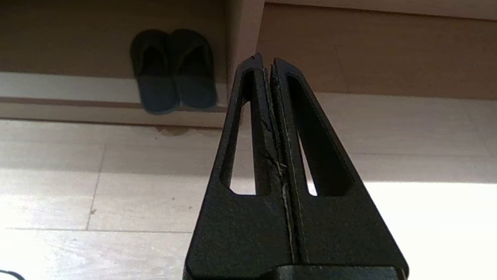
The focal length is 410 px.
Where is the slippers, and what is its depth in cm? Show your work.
Pixel: (178, 71)
Edge pixels: (134, 74), (213, 66)
Span in the image = sqrt((213 - 134)**2 + (74 - 66)**2) = 79 px
Real span ~ 17.9 cm
Depth = focal length * real span / span in the image = 410 * 17.9 / 79 = 92.9 cm
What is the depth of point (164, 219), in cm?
77.7
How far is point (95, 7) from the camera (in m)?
1.088
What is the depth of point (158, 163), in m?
0.864
